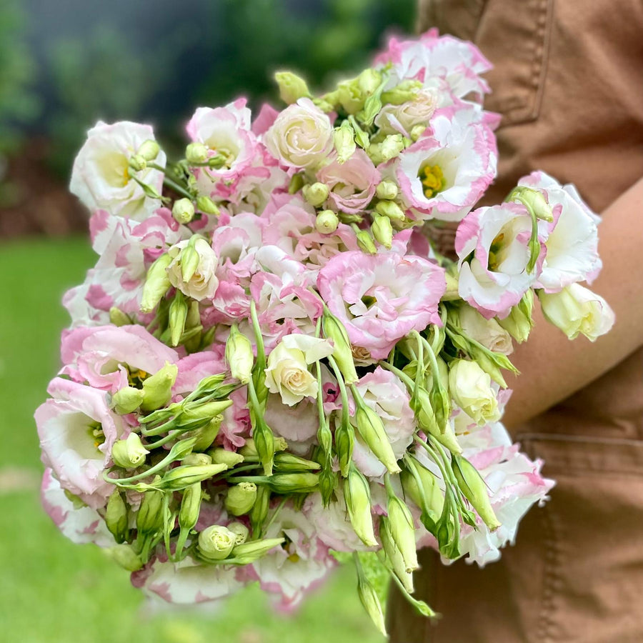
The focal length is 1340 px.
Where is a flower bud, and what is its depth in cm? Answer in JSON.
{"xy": [359, 506], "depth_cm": 74.7}
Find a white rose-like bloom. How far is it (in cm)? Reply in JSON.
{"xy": [115, 171], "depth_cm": 86.6}
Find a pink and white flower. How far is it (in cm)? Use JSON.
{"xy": [381, 297], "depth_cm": 76.1}
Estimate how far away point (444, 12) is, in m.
1.023
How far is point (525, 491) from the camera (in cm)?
81.9
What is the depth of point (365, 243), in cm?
77.7
